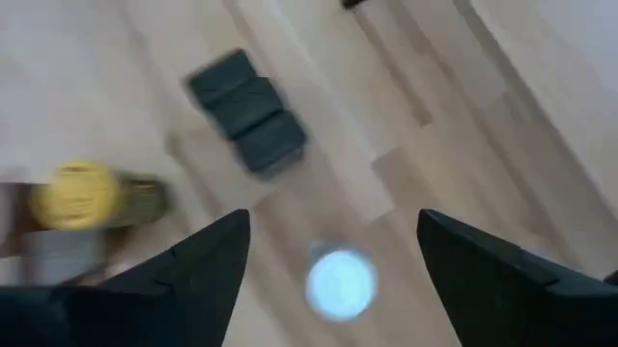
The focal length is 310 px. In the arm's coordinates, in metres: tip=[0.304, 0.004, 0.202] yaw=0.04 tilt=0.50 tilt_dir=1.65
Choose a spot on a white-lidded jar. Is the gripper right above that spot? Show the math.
White-lidded jar: pixel (340, 282)
Spot straight below the gripper: (323, 218)
Error right in the picture ≈ 0.008 m
Error up in the picture ≈ -0.041 m
Picture right, in the arm's axes = (cos(yaw), sin(yaw)) = (cos(0.04), sin(0.04)) = (0.999, 0.040)
Picture up, in the arm's axes = (-sin(yaw), cos(yaw)) = (-0.040, 0.999)
Move = error right · picture right + error up · picture up = 0.008 · (0.999, 0.040) + (-0.041) · (-0.040, 0.999) = (0.010, -0.041) m
New position = tip + move = (0.304, 0.004) + (0.010, -0.041) = (0.314, -0.037) m
Distance to move = √(0.010² + (-0.041)²) = 0.042 m
Lined up (within 0.02 m)? 0.042 ≥ 0.02, so no
